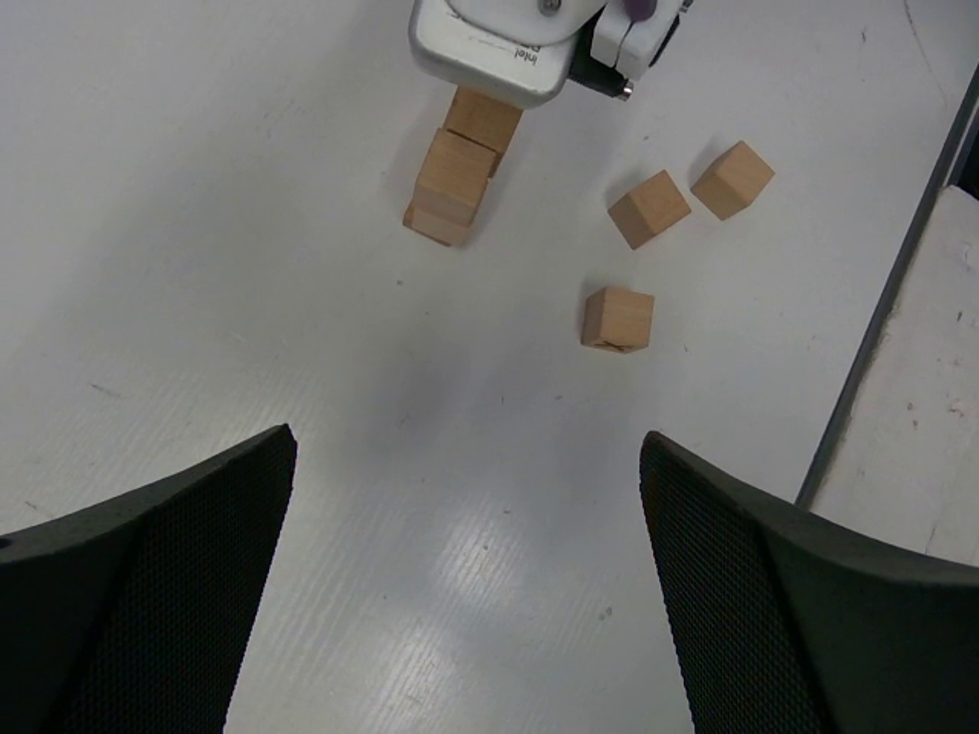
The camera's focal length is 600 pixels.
Q1. Where would the block at x=739, y=175 land, top or bottom, once the image is given a quarter-turn counterclockwise?
A1. Top

Q2. Would cropping away the left half of this picture keep the block at x=739, y=175 in view?
A2. Yes

